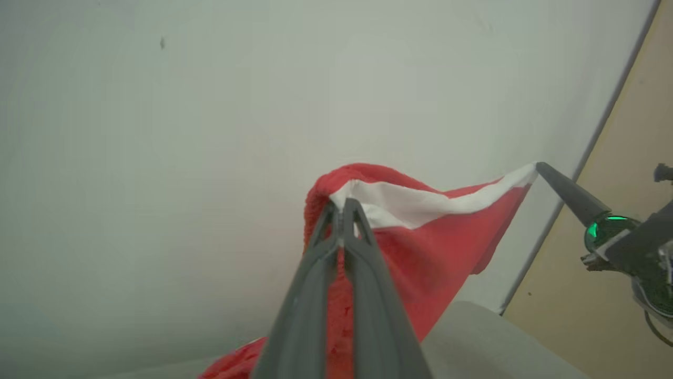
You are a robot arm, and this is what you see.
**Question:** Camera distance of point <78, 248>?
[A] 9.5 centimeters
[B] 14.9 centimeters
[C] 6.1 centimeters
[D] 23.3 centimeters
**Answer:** D

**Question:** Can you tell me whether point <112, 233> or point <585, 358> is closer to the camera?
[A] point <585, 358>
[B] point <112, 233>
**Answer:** B

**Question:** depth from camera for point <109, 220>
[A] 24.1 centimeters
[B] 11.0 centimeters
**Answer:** A

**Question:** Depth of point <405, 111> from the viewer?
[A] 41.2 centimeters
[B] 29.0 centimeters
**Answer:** A

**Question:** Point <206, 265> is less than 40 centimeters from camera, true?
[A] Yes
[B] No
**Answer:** A

